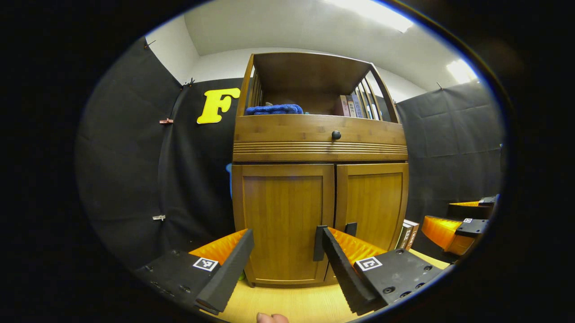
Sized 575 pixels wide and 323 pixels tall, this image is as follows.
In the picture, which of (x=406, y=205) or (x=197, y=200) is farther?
(x=197, y=200)

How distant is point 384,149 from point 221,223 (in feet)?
2.935

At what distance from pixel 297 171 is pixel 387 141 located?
0.290 metres

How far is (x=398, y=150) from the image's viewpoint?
34.6 cm

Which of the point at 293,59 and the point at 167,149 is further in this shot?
the point at 167,149

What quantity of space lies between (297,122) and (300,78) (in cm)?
49.5

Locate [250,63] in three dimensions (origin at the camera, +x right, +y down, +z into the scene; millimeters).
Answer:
(-149, -460, 437)

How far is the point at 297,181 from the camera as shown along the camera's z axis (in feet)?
1.101

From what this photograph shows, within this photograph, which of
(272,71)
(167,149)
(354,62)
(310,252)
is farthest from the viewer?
(167,149)

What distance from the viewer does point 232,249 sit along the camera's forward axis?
0.317 feet

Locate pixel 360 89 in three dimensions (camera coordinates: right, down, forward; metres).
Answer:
(0.414, -0.477, 0.638)

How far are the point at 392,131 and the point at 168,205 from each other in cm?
118.7

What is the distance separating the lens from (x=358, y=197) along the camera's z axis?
0.335 m

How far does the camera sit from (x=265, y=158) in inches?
13.25

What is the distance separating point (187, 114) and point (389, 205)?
1.191 meters

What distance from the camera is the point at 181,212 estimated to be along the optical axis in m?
0.670

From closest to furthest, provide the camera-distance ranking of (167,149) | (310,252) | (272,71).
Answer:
1. (310,252)
2. (272,71)
3. (167,149)

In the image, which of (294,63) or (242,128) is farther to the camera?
(294,63)

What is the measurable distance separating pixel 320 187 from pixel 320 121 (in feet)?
0.617

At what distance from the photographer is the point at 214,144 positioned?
756mm

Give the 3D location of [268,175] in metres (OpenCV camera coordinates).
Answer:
(-0.044, 0.033, 0.334)

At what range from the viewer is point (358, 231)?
0.329 meters

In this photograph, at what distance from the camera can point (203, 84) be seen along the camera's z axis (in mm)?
788
